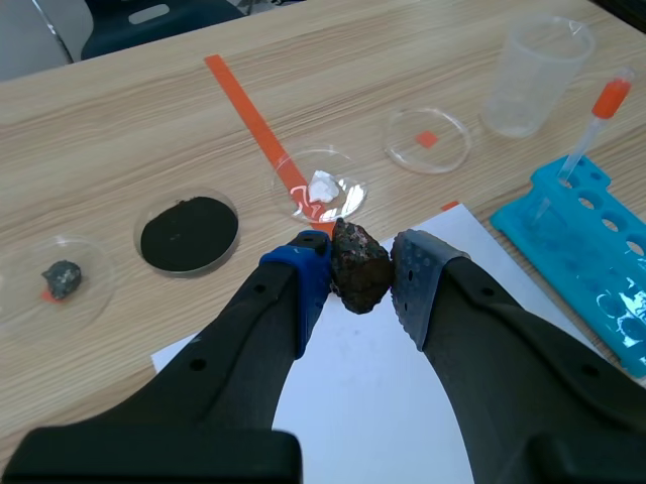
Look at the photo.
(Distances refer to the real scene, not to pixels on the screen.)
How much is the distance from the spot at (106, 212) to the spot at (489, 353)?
0.361 m
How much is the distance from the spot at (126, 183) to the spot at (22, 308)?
0.138 m
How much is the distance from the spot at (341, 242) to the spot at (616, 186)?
0.383 m
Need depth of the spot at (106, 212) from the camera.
0.358 m
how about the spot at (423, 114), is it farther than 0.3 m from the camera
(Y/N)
Y
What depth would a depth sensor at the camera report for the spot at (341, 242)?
0.142 m
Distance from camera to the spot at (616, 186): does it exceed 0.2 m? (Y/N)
Y
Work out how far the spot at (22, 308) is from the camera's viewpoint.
0.308 m
